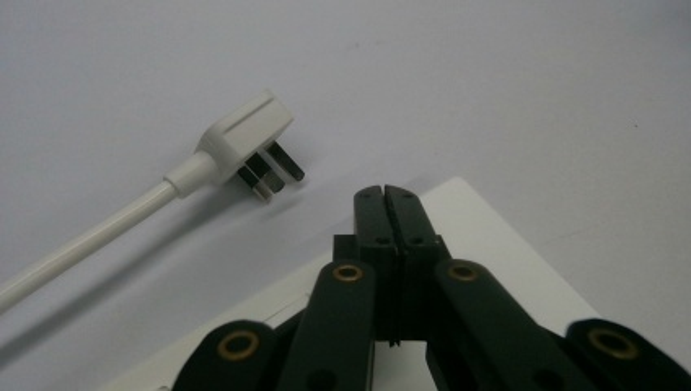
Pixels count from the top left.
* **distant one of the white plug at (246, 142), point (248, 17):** Point (248, 17).
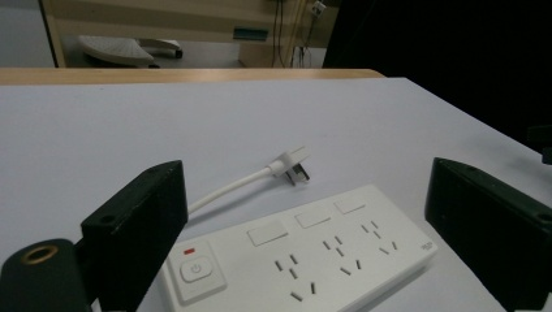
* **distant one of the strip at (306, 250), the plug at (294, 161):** The plug.
